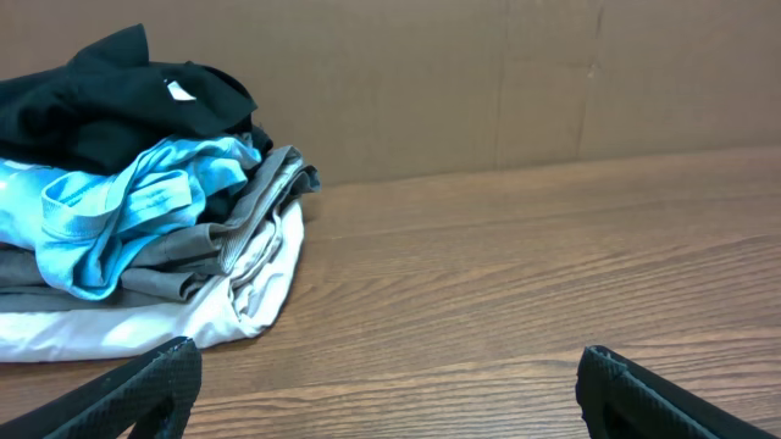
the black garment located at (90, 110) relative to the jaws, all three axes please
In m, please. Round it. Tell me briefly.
Looks like 0.22 m left, 0.02 m up and 0.22 m forward.
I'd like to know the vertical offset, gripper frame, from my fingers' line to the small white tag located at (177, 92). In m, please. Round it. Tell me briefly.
Around 0.02 m up, I think.
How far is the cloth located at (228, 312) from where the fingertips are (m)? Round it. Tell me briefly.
0.27 m.
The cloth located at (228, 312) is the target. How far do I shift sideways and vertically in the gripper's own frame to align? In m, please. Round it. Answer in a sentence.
To line the gripper up with the cloth located at (228, 312) in its own frame, it should move 0.13 m left and 0.14 m down.
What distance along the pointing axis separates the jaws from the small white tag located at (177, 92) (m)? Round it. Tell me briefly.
About 0.28 m along the axis.
